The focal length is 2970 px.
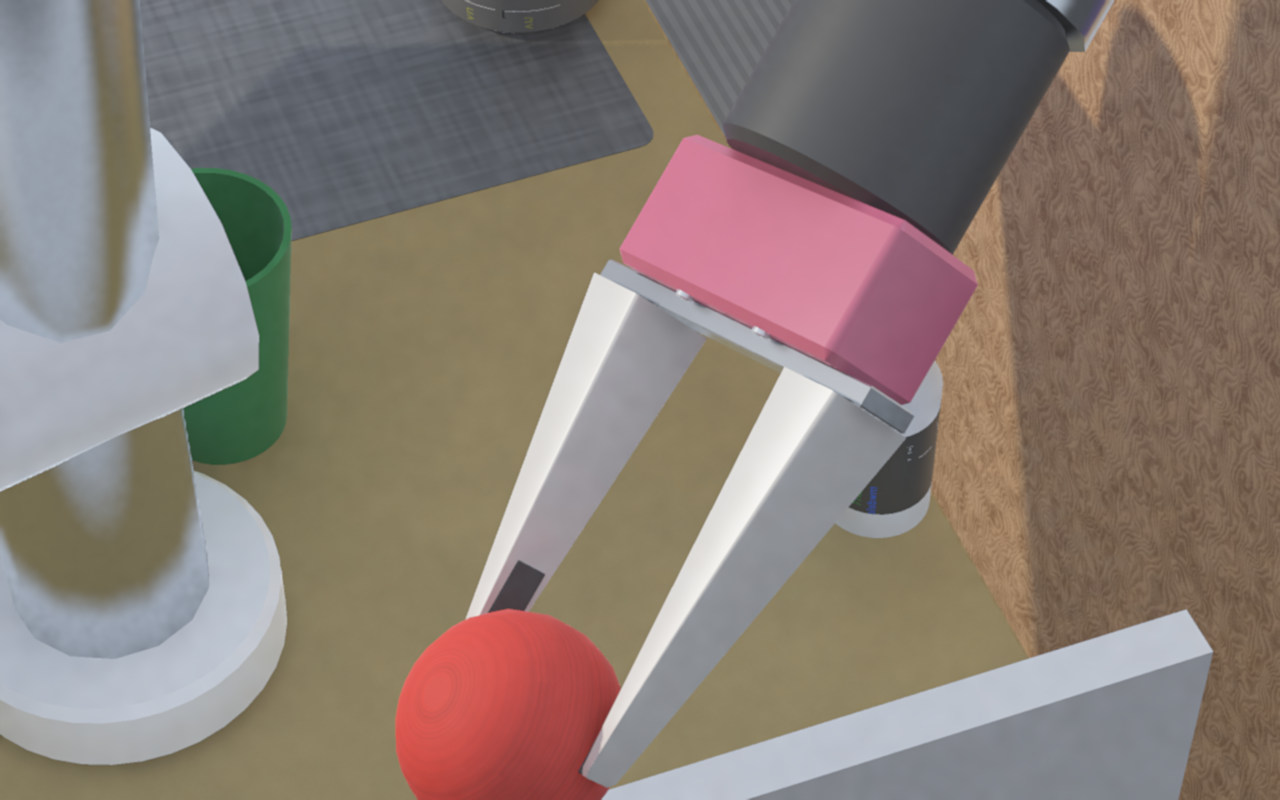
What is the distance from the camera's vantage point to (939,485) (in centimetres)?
203.5

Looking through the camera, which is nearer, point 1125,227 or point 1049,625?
point 1125,227

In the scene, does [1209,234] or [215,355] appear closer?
[215,355]

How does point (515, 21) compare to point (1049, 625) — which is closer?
point (515, 21)

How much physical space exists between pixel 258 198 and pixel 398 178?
6.57 inches

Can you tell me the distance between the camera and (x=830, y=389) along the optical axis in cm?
75.0

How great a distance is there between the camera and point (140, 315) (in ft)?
3.343

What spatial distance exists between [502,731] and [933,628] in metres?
0.470

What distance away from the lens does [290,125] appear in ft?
4.587

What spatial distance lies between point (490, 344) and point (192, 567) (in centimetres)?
21.2

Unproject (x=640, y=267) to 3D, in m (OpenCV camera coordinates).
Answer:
(0.000, -0.036, 0.808)

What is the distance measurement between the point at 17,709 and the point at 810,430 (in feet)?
1.620

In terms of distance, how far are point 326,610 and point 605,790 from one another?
44.5 centimetres

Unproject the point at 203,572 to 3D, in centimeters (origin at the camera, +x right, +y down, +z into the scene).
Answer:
(-17.0, 6.7, 115.7)

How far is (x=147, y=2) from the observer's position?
1.458 metres

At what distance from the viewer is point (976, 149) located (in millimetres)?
768

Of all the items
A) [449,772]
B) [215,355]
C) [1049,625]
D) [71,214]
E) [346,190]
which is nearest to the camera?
[449,772]

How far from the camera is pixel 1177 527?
167.0cm

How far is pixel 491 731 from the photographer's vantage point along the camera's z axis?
75.4 centimetres

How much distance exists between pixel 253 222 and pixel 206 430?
0.292 feet

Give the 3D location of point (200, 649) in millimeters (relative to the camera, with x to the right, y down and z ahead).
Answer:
(-170, 96, 1147)

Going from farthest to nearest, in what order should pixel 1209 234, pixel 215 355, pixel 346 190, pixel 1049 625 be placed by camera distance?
pixel 1049 625 → pixel 1209 234 → pixel 346 190 → pixel 215 355

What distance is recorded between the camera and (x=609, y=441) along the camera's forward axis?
81.5cm
